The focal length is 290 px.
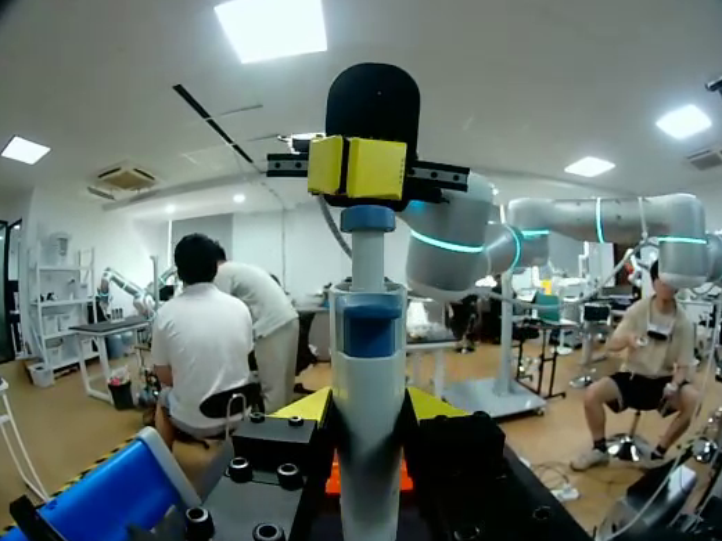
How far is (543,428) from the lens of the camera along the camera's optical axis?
1666mm

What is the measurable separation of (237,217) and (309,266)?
1.781m

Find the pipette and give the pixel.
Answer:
(369, 390)

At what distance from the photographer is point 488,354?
3830mm

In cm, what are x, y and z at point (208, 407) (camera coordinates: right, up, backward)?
(-66.9, -59.3, -106.0)

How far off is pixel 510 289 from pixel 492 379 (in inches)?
38.95

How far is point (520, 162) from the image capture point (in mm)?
3397

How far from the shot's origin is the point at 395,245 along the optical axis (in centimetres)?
541.2

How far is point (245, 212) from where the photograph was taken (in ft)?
17.678

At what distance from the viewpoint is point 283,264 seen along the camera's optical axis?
210.21 inches

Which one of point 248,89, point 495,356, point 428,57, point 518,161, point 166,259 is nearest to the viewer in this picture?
point 428,57

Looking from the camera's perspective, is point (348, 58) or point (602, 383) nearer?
point (602, 383)

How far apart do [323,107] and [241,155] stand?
1.341 metres

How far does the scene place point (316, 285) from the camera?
5.307 m

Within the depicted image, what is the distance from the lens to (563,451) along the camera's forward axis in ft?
4.278

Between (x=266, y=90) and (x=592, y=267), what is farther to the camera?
(x=592, y=267)

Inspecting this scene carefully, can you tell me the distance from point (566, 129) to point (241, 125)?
10.780 feet

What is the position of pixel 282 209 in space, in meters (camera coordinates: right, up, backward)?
(-1.496, 1.161, -5.374)
